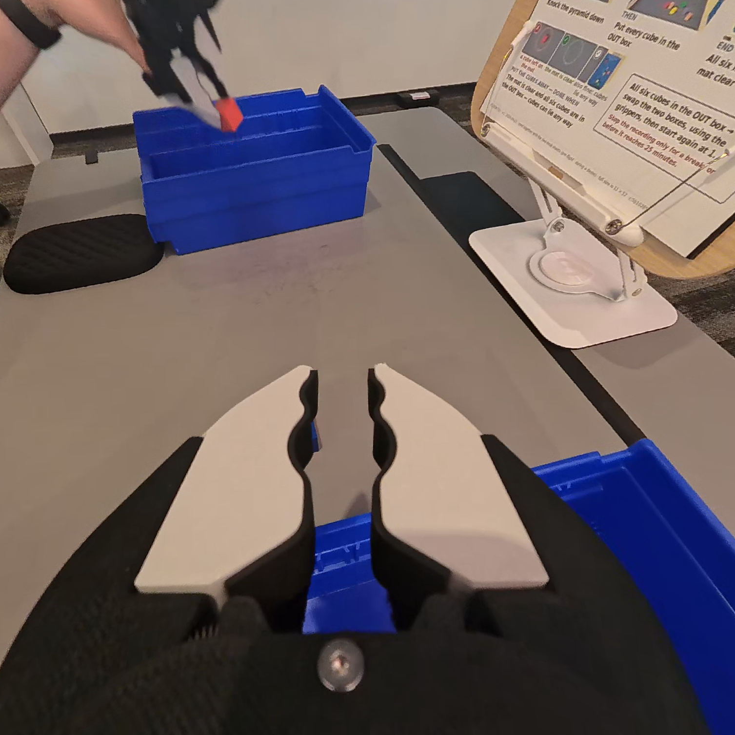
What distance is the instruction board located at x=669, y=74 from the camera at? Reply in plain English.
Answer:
12.3 inches, roughly.
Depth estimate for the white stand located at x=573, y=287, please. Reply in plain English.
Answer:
It's about 19.1 inches away.
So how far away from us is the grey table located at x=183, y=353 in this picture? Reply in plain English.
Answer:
Its depth is about 16.1 inches.
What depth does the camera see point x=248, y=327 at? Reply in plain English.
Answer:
That's 17.2 inches.
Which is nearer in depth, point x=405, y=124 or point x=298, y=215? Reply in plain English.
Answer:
Point x=298, y=215, it seems.
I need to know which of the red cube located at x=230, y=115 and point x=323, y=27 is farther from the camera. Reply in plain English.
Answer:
Probably point x=323, y=27.
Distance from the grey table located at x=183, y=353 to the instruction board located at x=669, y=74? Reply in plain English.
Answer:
They're about 18.5 inches apart.
